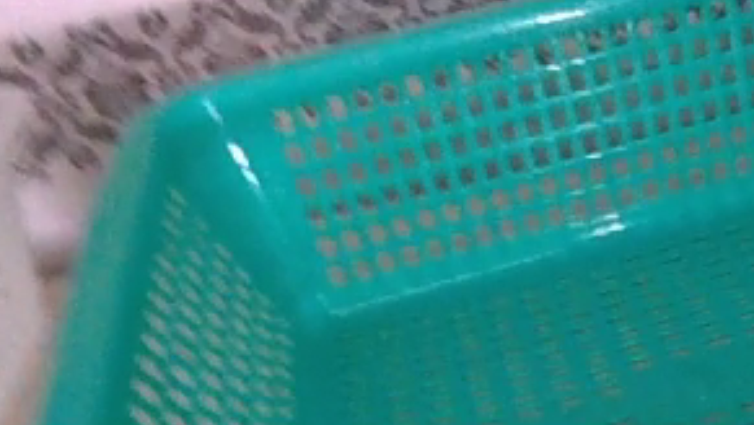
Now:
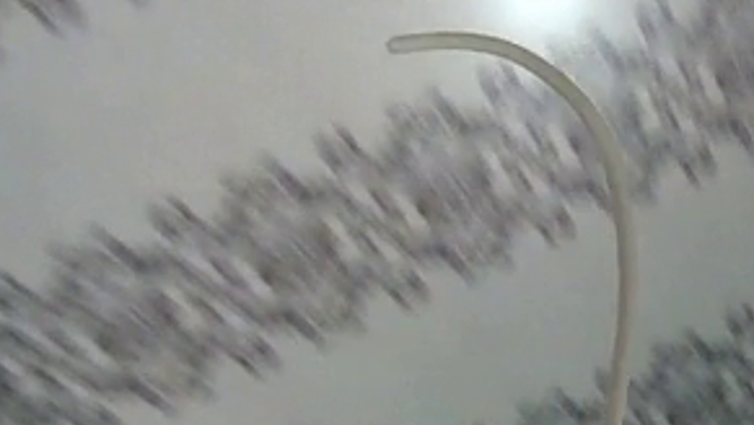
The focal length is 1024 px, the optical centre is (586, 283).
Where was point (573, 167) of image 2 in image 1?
out of view
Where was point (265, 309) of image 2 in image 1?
out of view
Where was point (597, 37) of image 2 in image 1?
out of view
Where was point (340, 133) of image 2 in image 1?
out of view
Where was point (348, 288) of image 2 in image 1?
out of view
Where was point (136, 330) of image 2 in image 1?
out of view
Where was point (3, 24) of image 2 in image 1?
out of view
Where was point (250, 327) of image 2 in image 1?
out of view
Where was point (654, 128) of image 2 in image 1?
out of view
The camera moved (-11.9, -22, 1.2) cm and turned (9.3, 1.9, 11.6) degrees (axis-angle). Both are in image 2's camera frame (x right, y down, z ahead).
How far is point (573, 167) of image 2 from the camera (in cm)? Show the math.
Match in image 1: out of view, so can't triangulate
Depth ≈ 37.5 cm
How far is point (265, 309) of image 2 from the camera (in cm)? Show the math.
Match in image 1: out of view, so can't triangulate
Depth ≈ 36.2 cm
